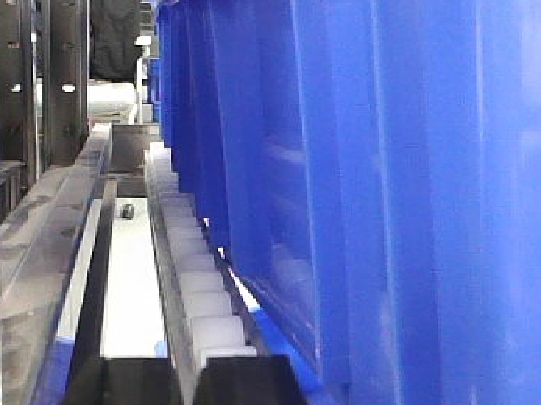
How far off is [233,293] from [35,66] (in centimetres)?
51.0

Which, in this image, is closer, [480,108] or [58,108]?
[480,108]

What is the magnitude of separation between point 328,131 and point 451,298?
2.68 inches

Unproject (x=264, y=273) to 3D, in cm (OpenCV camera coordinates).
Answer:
(-0.3, 3.4, 37.6)

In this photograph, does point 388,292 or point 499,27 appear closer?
point 499,27

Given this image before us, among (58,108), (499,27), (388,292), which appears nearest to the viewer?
(499,27)

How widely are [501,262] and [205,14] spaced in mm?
269

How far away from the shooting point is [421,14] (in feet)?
0.60

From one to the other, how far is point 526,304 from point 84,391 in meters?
0.12

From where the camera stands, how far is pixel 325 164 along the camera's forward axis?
247mm

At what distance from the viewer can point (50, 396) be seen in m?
0.22

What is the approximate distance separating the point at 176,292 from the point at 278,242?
0.06 metres

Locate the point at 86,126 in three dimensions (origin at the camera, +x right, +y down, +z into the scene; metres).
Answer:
(-0.207, -0.085, 0.854)

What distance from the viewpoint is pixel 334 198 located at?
24.7 centimetres

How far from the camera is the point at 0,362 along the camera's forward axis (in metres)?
0.21

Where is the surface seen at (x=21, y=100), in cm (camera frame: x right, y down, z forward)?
(-25.0, -10.3, 75.4)

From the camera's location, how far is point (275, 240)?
1.150 ft

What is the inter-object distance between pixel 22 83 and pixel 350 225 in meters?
0.60

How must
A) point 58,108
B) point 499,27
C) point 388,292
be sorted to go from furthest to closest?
1. point 58,108
2. point 388,292
3. point 499,27

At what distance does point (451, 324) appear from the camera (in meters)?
0.20

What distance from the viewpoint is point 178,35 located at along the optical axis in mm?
573

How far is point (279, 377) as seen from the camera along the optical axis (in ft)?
0.32
